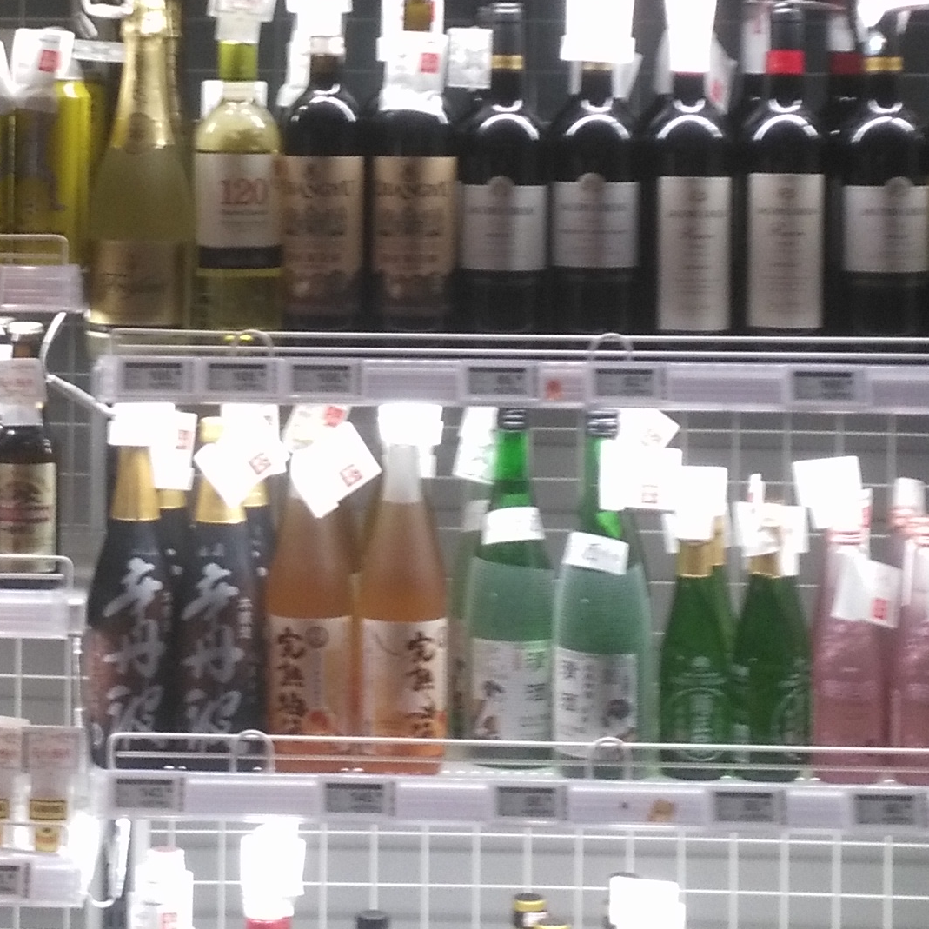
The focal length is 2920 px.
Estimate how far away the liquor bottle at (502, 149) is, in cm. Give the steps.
Edges: (502, 6), (502, 333)
Physical size ~ 27.7 cm
Size in pixels = 333 - 6 = 327 px
Distance = focal length * physical size / size in pixels = 2920 * 27.7 / 327 = 247.4 cm
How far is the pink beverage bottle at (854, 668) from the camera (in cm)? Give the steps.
Edges: (861, 529), (844, 778)
Physical size ~ 21.6 cm
Size in pixels = sqrt((861 - 844)**2 + (778 - 529)**2) = 250 px
Distance = focal length * physical size / size in pixels = 2920 * 21.6 / 250 = 252.3 cm
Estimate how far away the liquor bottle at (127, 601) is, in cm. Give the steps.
Edges: (129, 445), (127, 731)
Physical size ~ 24.2 cm
Size in pixels = sqrt((129 - 127)**2 + (731 - 445)**2) = 286 px
Distance = focal length * physical size / size in pixels = 2920 * 24.2 / 286 = 247.1 cm
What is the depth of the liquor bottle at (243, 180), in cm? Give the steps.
Edges: (237, 0), (237, 328)
Physical size ~ 28.8 cm
Size in pixels = 328 - 0 = 328 px
Distance = focal length * physical size / size in pixels = 2920 * 28.8 / 328 = 256.4 cm
